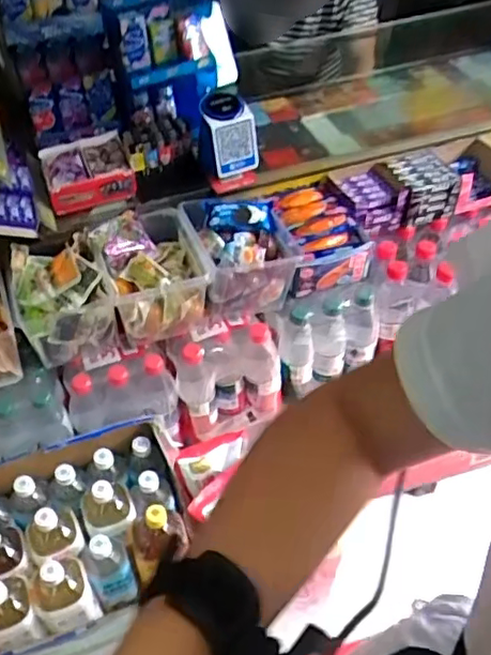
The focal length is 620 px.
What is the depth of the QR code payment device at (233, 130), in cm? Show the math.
Edge pixels: (224, 90), (233, 177)
Actual size ≈ 15.4 cm
Size in pixels = √((233 − 224)² + (177 − 90)²) = 87 px
Depth = focal length × actual size ÷ size in pixels = 620 × 15.4 ÷ 87 = 109.7 cm
